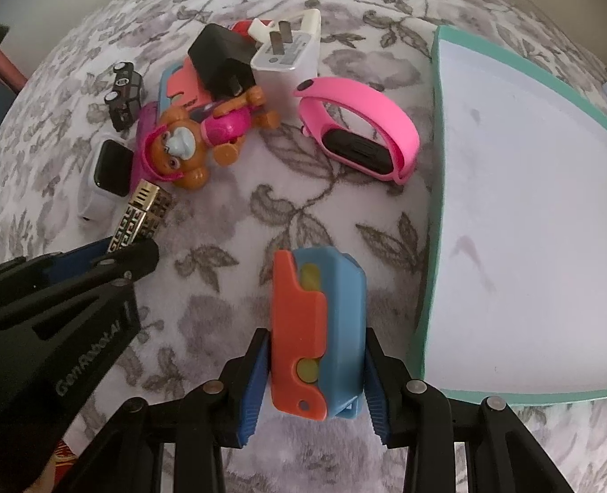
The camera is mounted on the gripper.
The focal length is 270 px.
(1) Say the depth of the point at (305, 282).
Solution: The depth is 0.107 meters.
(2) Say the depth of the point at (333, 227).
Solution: The depth is 0.136 meters.
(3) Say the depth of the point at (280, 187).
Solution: The depth is 0.145 meters.
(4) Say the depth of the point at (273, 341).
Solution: The depth is 0.106 meters.
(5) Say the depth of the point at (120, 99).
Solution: The depth is 0.149 meters.
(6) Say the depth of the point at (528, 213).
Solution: The depth is 0.123 meters.
